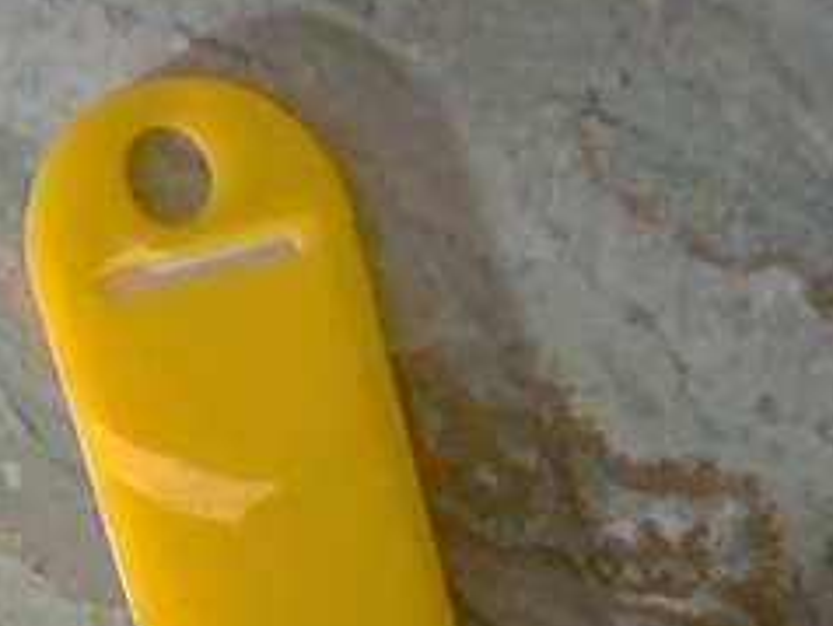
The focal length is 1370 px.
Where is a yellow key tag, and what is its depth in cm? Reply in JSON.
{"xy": [211, 330], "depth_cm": 8.6}
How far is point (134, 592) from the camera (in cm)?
9.2
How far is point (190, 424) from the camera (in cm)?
8.7
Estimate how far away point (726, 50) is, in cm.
7.6
